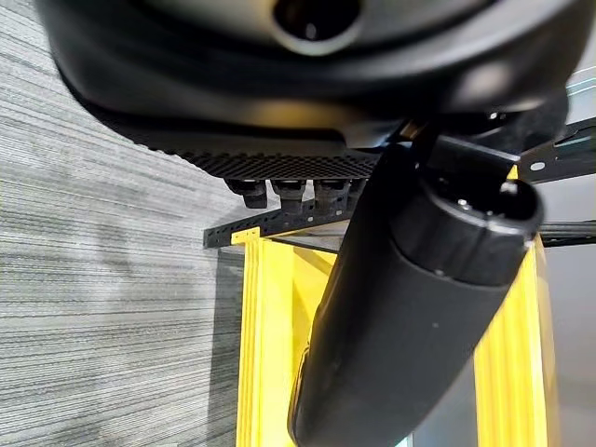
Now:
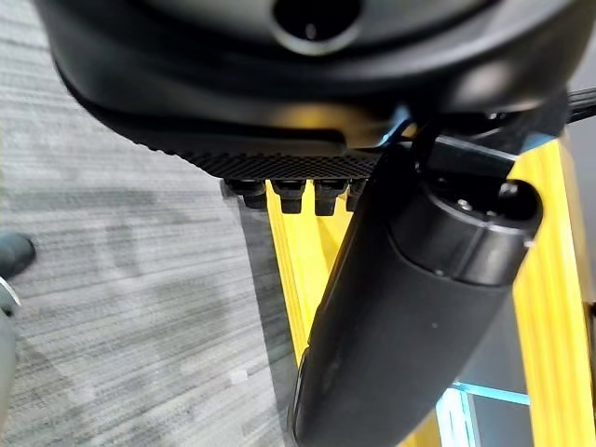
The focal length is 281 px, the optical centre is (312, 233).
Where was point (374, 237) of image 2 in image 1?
on the gripper
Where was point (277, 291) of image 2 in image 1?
[236, 354]
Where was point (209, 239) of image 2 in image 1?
[175, 287]
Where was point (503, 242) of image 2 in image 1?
moved
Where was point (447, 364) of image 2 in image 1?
on the gripper
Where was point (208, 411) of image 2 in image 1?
out of view
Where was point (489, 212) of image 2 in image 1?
on the gripper
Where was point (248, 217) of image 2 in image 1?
[223, 269]
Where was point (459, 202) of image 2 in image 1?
on the gripper
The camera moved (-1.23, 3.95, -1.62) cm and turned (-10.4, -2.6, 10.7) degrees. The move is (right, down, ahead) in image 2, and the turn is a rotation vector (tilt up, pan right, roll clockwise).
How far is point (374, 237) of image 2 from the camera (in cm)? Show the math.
Same point in image 1: it moves with the camera, so can't triangulate
Estimated depth ≈ 6.5 cm
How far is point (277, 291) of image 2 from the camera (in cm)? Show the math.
Same point in image 1: (236, 354)
Lens distortion: small
Corrected for the turn = (236, 354) rotated by (10.4, 2.6, -10.7) degrees = (271, 307)
Parallax in y = 307 - 291 = 16 px
Pixels from centre = 307 - 233 = 74 px
Depth = (focal length · move down - pixels from centre · move ahead) / parallax = (281 · 3.95 - 74 · (-1.62)) / 16 = (1109.95 - (-119.88)) / 16 = 1229.83 / 16 = 76.9 cm
